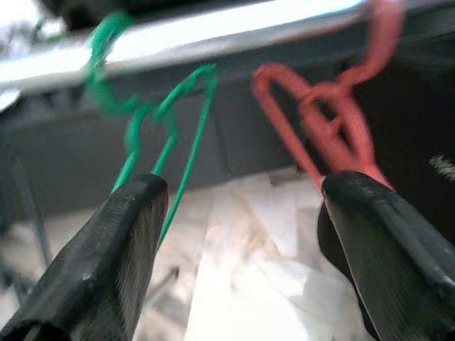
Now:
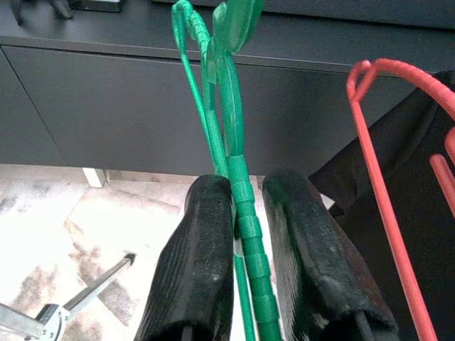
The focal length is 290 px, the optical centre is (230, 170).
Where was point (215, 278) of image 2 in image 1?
on the gripper
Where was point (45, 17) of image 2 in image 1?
[63, 101]
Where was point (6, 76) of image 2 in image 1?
[47, 151]
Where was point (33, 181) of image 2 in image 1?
hidden
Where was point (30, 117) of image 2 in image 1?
[70, 176]
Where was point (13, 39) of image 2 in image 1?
[47, 123]
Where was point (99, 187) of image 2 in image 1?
hidden
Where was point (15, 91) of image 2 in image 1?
[55, 159]
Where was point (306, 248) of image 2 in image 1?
on the gripper
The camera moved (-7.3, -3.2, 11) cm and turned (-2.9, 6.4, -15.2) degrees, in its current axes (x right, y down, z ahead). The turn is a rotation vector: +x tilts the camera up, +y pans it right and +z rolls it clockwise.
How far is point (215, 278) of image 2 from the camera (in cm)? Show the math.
In image 1: it moves with the camera, so can't triangulate
Depth by eye ≈ 5.6 cm
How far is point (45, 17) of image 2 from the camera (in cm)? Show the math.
In image 1: (63, 101)
Lens distortion: small
Without the rotation = (63, 101) rotated by (2.9, -6.4, 15.2) degrees = (43, 30)
Shift in y = 30 − 17 = 13 px
Pixels from centre = 30 − 170 = -140 px
Depth = (focal length × move down − pixels from centre × move ahead) / shift = (290 × (-3.2) − (-140) × 11) / 13 = (-928 − (-1540)) / 13 = 612 / 13 = 47.1 cm
